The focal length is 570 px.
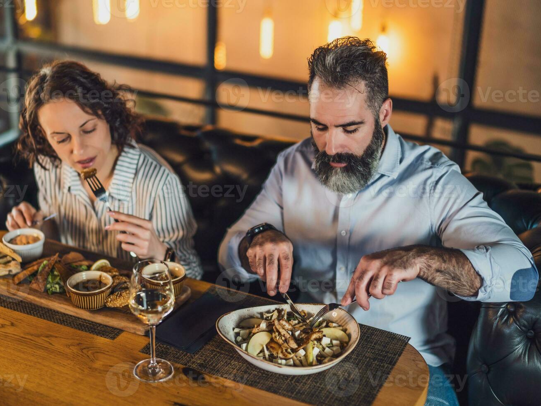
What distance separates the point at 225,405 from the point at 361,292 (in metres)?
0.41

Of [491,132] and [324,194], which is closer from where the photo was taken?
[324,194]

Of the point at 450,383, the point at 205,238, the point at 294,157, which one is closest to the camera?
the point at 450,383

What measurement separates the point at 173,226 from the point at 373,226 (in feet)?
2.42

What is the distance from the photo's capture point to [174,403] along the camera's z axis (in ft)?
3.91

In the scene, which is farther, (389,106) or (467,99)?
(467,99)

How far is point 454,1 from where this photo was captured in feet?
10.6

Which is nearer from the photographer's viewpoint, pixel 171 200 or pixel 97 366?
pixel 97 366

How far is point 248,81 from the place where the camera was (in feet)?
13.1

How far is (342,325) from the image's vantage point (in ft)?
4.62

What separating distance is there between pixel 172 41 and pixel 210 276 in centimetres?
227

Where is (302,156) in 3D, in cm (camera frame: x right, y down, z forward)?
(11, -16, 201)

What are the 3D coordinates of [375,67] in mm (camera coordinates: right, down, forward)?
(307, -397, 1684)

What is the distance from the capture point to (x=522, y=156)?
7.29ft

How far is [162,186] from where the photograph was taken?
2097 mm

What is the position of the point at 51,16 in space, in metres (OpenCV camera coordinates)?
(-1.72, -1.46, 4.48)

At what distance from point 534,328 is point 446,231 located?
0.35 meters

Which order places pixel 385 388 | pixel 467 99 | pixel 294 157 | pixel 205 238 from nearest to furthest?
pixel 385 388, pixel 294 157, pixel 205 238, pixel 467 99

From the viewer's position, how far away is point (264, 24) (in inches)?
151

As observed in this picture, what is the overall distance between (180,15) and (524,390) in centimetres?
334

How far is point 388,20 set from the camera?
137 inches

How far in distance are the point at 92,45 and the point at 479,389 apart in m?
3.80

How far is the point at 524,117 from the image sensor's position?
3.27 m
